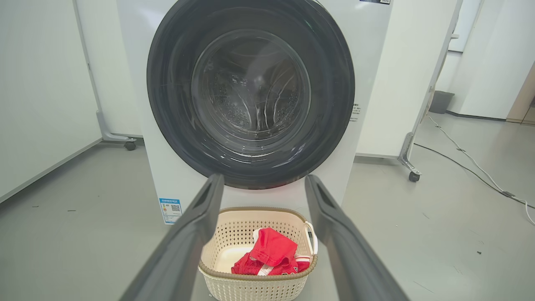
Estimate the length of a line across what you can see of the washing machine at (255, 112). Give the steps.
Real span ≈ 55.9 cm
Edges: (138, 112), (365, 112)
Apparent span = 365 − 138 = 227 px
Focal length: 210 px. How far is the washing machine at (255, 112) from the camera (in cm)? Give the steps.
Distance = focal length × real span ÷ apparent span = 210 × 55.9 ÷ 227 = 51.7 cm
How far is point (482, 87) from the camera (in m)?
1.924
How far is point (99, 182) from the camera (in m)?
0.789
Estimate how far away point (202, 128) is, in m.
0.529
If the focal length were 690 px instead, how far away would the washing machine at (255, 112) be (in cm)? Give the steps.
Distance = focal length × real span ÷ apparent span = 690 × 55.9 ÷ 227 = 169.9 cm
